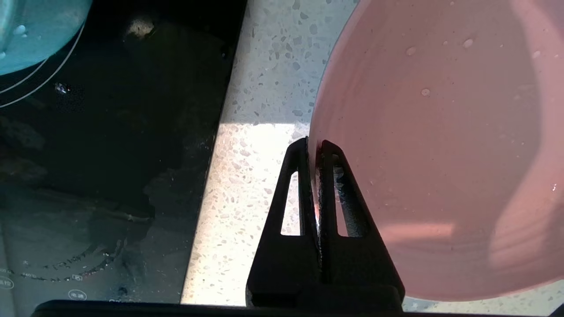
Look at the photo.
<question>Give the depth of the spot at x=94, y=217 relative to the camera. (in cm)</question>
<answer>Approximately 17.8 centimetres</answer>
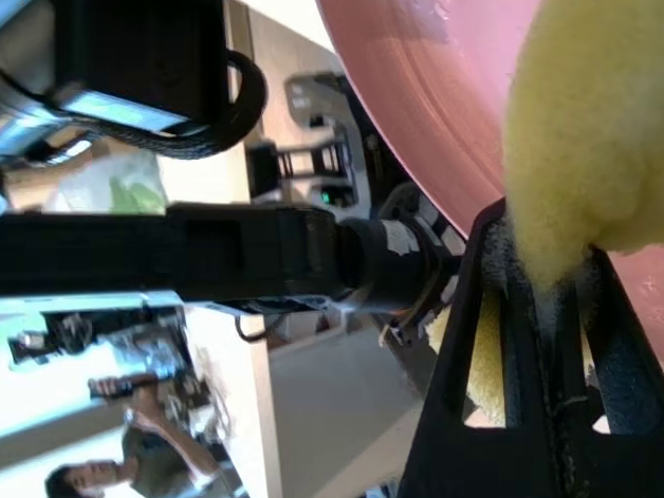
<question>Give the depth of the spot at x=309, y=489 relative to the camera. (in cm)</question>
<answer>Approximately 182.6 centimetres</answer>
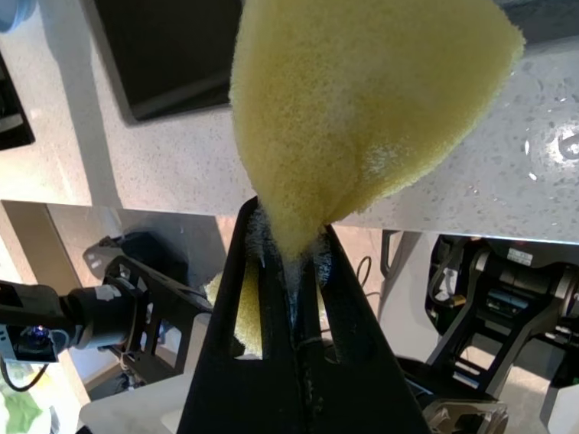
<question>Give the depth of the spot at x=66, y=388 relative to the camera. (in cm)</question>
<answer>Approximately 131.7 centimetres</answer>
